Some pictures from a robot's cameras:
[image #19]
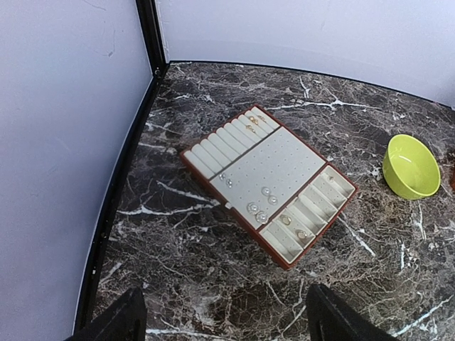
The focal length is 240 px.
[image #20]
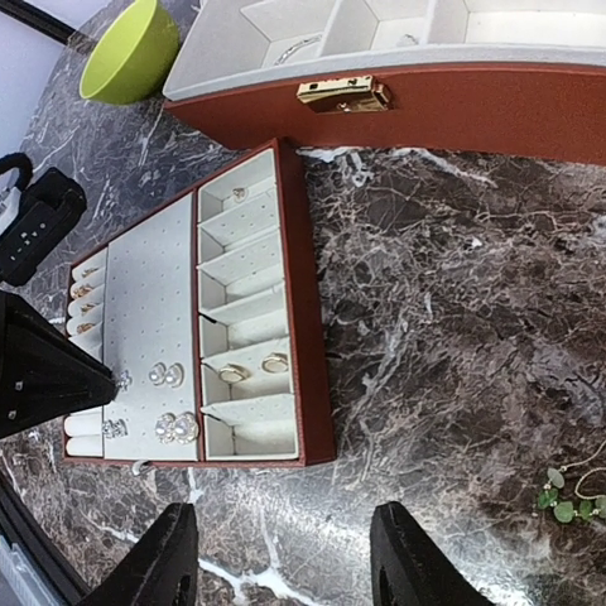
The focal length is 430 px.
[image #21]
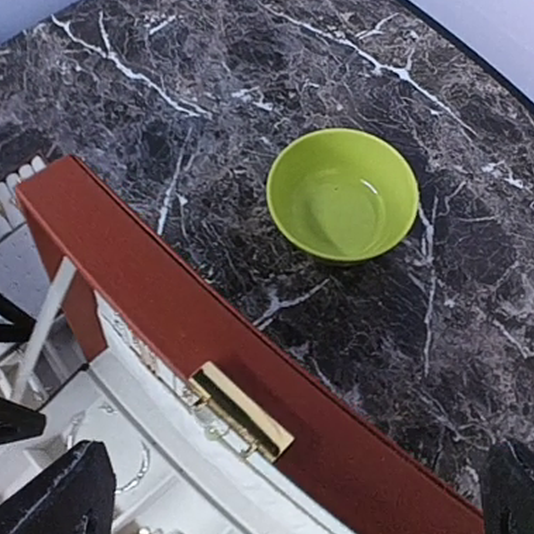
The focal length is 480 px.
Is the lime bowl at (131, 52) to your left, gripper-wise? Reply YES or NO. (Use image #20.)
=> YES
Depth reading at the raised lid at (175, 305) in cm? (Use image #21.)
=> Close to 14.3 centimetres.
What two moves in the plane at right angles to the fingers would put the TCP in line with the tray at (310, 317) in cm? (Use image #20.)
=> Move the gripper 1.1 centimetres to the right and 0.1 centimetres up.
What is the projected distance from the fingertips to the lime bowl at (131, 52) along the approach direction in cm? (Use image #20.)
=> Roughly 28.3 centimetres.
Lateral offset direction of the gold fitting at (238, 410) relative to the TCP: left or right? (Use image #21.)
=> Left, judging by the image.
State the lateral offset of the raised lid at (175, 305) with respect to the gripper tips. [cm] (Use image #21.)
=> Maybe 3.7 centimetres to the left.
